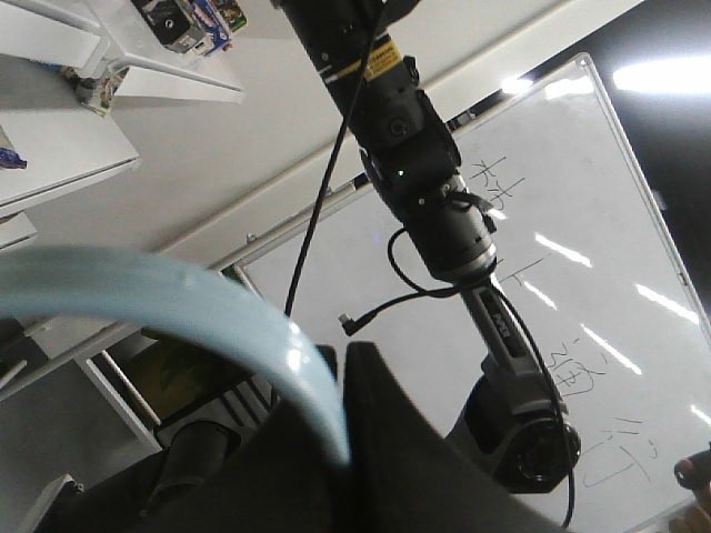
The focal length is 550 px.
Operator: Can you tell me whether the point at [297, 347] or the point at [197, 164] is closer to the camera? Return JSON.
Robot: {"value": "point at [297, 347]"}
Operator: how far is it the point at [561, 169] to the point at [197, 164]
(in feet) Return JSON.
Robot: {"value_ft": 3}
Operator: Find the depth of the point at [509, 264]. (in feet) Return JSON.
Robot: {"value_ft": 4}
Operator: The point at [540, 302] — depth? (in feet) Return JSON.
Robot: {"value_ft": 4}
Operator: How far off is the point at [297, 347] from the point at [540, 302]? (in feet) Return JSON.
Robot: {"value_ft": 4}
